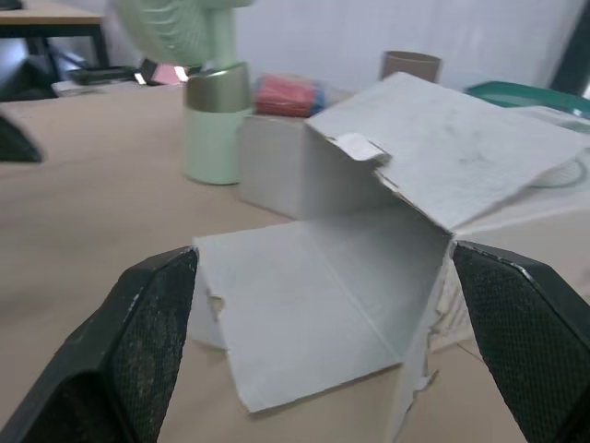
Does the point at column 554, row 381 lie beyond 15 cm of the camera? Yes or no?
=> no
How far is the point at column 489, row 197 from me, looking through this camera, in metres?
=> 0.160 m
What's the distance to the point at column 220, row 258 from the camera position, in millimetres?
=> 259 mm
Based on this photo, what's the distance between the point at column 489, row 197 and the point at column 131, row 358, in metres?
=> 0.156 m
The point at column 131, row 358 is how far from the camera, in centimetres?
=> 6.2 cm
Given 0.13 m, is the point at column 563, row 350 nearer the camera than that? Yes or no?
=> yes
